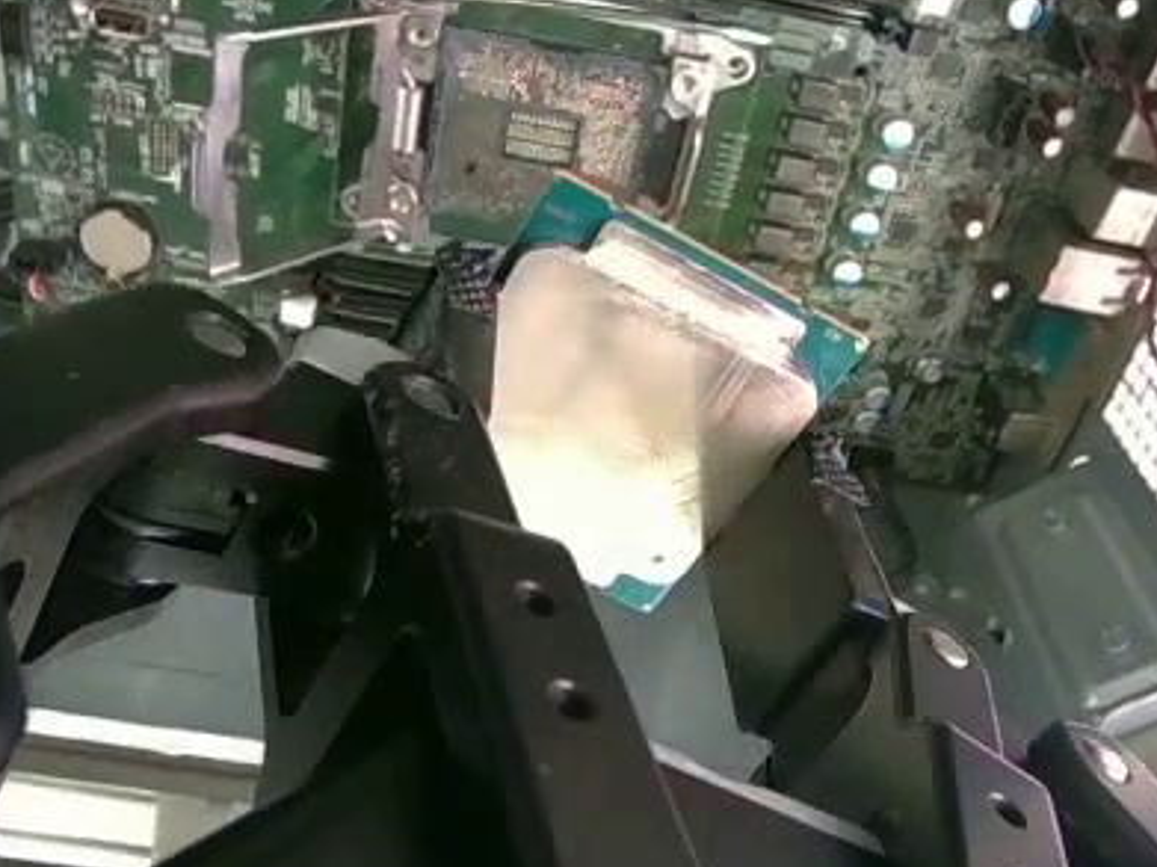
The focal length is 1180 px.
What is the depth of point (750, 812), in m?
0.087
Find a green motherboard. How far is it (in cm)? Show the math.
Location: (326, 7)
Opposite edges: (16, 128), (1117, 128)
Size in the image = 1117 − 16 = 1101 px
Real size ≈ 29.3 cm
Distance = focal length × real size ÷ size in the image = 1180 × 29.3 ÷ 1101 = 31.4 cm
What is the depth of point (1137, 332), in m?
0.307
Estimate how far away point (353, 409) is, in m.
0.115
